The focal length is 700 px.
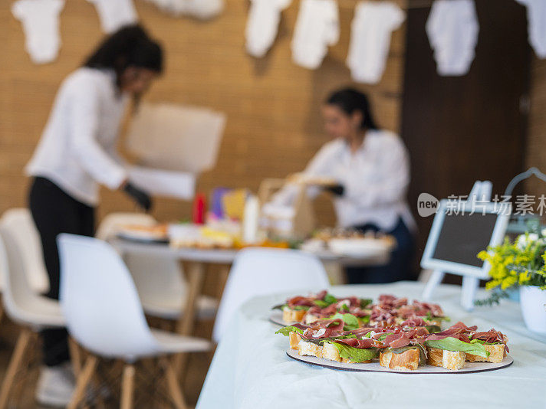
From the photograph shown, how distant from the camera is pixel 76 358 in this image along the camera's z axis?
291cm

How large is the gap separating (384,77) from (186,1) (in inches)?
53.2

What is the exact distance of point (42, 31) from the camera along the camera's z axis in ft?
14.0

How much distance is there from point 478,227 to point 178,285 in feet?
7.97

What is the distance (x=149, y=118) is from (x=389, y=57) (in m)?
1.63

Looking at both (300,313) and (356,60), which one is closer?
(300,313)

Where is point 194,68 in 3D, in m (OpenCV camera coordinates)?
(-0.50, -0.87, 4.45)

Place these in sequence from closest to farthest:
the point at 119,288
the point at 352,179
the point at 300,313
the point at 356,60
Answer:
the point at 300,313
the point at 119,288
the point at 352,179
the point at 356,60

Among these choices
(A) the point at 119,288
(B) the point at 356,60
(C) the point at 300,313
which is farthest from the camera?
(B) the point at 356,60

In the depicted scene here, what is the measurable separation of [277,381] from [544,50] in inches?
122

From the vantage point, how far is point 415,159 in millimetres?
4759

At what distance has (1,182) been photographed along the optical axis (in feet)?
14.4

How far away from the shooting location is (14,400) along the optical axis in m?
3.15

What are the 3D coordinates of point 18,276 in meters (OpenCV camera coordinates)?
(-1.05, 0.30, 2.87)

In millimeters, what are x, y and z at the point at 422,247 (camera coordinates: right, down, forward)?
(1059, 301, 4910)

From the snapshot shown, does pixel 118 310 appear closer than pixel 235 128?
Yes

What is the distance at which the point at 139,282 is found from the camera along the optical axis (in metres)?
3.49

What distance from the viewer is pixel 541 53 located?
3.41 m

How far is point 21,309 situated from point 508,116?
11.4 ft

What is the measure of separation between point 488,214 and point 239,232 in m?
1.72

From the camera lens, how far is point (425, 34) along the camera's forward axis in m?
4.63

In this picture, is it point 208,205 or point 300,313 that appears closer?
point 300,313

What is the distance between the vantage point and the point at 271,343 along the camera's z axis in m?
0.96
